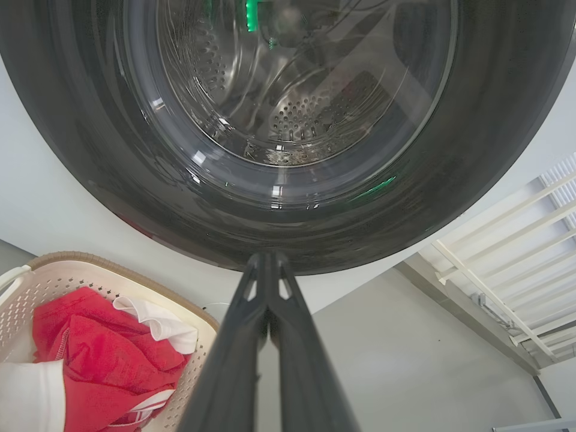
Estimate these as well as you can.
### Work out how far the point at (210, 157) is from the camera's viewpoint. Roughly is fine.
378mm

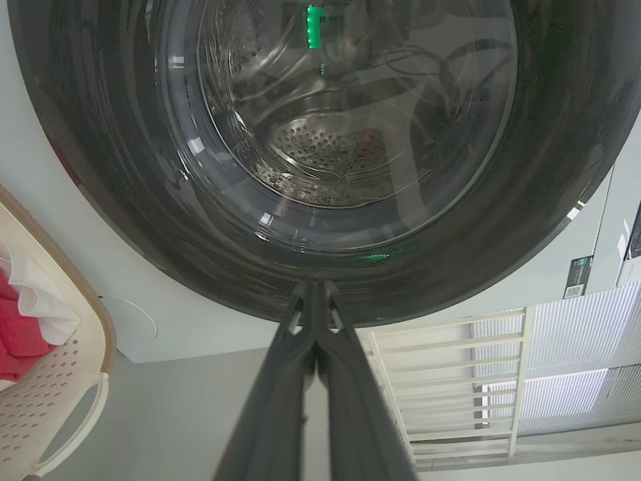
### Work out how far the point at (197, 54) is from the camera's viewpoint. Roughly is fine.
299mm

